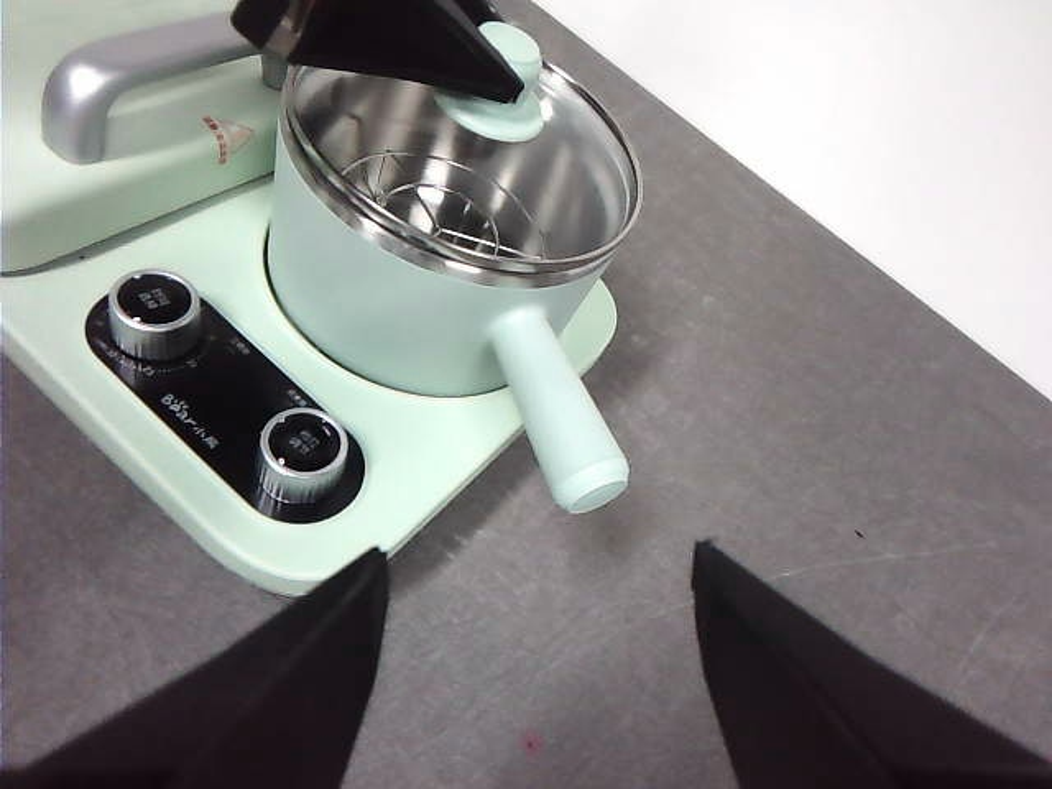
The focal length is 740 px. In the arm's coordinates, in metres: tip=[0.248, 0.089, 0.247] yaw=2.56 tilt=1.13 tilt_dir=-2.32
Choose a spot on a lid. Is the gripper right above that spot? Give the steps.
Lid: at (495, 173)
Where the gripper would land: below the picture
Gap right in the picture ≈ 0.009 m
Gap up in the picture ≈ 0.267 m
Picture right, in the arm's axes = (cos(yaw), sin(yaw)) = (cos(2.56), sin(2.56)) = (-0.836, 0.549)
Picture up, in the arm's axes = (-sin(yaw), cos(yaw)) = (-0.549, -0.836)
Move = gap right × picture right + gap up × picture up = 0.009 × (-0.836, 0.549) + 0.267 × (-0.549, -0.836) = (-0.154, -0.218) m
New position = tip + move = (0.248, 0.089) + (-0.154, -0.218) = (0.094, -0.129) m
Distance to move = √((-0.154)² + (-0.218)²) = 0.267 m
Lined up (within 0.02 m)? 0.267 ≥ 0.02, so no
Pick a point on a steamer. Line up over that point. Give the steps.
Steamer: at (413, 296)
Where the gripper would land: below the picture
Gap right in the picture ≈ -0.021 m
Gap up in the picture ≈ 0.163 m
Picture right, in the arm's axes = (cos(yaw), sin(yaw)) = (cos(2.56), sin(2.56)) = (-0.836, 0.549)
Picture up, in the arm's axes = (-sin(yaw), cos(yaw)) = (-0.549, -0.836)
Move = gap right × picture right + gap up × picture up = -0.021 × (-0.836, 0.549) + 0.163 × (-0.549, -0.836) = (-0.072, -0.148) m
New position = tip + move = (0.248, 0.089) + (-0.072, -0.148) = (0.176, -0.059) m
Distance to move = √((-0.072)² + (-0.148)²) = 0.165 m
Already lined up (within 0.02 m)? 0.165 ≥ 0.02, so no
